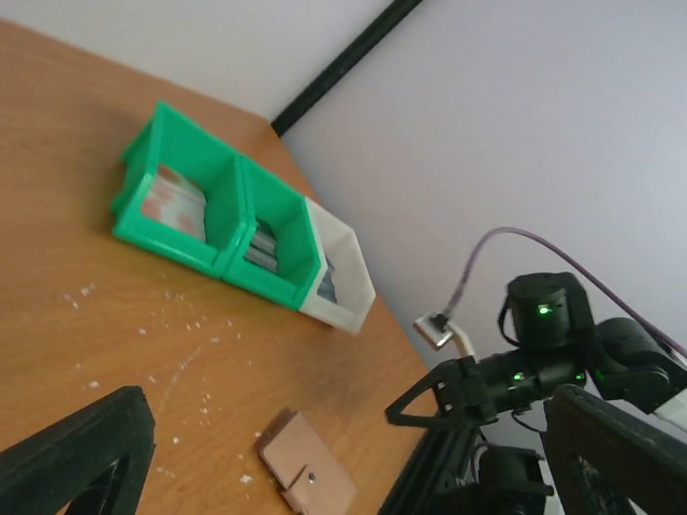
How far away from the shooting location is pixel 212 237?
489mm

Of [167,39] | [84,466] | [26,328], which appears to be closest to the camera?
[84,466]

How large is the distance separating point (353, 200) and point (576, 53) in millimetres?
488

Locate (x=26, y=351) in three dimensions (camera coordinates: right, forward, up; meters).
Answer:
(-0.225, 0.298, -0.066)

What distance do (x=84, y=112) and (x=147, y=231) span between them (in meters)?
0.205

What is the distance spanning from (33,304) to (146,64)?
0.474 m

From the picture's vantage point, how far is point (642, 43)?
68.3 centimetres

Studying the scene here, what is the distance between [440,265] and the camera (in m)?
0.846

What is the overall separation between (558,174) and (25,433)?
0.810 metres

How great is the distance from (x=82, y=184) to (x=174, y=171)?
12.8 centimetres

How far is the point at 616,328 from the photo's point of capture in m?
0.421

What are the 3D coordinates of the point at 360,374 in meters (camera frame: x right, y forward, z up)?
(0.030, 0.623, -0.172)

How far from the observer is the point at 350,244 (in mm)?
699

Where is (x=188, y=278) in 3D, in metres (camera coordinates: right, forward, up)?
(-0.168, 0.464, -0.022)

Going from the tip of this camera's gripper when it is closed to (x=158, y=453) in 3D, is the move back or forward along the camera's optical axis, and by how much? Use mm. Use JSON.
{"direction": "forward", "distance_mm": 233}

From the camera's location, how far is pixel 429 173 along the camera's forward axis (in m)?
0.846

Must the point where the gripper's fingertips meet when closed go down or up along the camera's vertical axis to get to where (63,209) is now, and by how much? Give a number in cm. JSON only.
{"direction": "up", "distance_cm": 8.1}

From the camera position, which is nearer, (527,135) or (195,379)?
(195,379)

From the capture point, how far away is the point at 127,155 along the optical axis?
0.488 m

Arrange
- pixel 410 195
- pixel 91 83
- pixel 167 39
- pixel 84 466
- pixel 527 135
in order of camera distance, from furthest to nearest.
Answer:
pixel 410 195 > pixel 527 135 > pixel 167 39 > pixel 91 83 > pixel 84 466

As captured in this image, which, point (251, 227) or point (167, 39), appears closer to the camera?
point (251, 227)

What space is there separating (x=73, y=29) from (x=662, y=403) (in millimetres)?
791

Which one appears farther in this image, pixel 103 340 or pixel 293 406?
pixel 293 406

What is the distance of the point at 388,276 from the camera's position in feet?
2.926

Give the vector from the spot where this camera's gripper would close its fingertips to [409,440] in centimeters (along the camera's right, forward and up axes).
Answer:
(10.2, 52.8, -23.6)

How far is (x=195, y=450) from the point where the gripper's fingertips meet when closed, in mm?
314

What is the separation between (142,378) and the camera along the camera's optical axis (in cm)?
35.3
